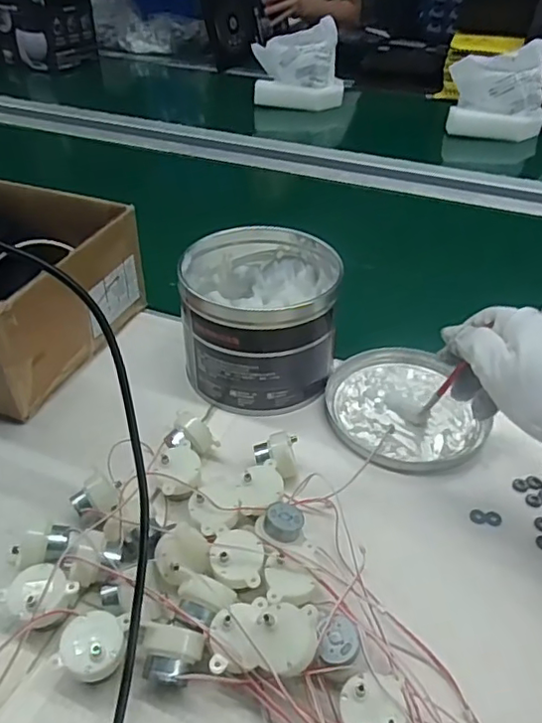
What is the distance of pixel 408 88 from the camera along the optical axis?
48.81 inches

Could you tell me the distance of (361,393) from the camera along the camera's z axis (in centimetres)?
48.8

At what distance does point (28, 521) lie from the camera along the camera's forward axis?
15.31 inches

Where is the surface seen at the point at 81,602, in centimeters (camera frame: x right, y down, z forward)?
(-11.3, 14.3, 34.6)

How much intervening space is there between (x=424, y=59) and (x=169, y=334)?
3.248 ft

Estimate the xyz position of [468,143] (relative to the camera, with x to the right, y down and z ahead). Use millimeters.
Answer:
(340, -376, 1002)

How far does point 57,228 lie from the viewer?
0.55m

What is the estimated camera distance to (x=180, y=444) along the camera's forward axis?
1.341ft

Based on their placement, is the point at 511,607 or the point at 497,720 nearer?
the point at 497,720

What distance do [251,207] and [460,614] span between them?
4.972ft

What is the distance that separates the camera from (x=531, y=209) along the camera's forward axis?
77.7 centimetres

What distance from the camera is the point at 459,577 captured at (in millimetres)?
360

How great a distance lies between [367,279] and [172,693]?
1.52 meters

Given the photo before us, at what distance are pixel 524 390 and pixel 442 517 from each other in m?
0.11

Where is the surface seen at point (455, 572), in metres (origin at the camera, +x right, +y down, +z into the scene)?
(0.115, 0.132, 0.362)

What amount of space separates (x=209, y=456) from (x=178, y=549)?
101 millimetres

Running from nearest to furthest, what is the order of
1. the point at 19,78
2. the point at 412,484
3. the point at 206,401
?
the point at 412,484 < the point at 206,401 < the point at 19,78

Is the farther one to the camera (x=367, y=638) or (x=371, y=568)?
(x=371, y=568)

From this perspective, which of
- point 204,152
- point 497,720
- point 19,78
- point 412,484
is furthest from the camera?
point 19,78

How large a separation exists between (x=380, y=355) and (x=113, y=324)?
0.799ft

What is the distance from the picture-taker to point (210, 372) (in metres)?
0.45

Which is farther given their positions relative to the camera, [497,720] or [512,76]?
[512,76]

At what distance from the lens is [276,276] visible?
1.703 ft
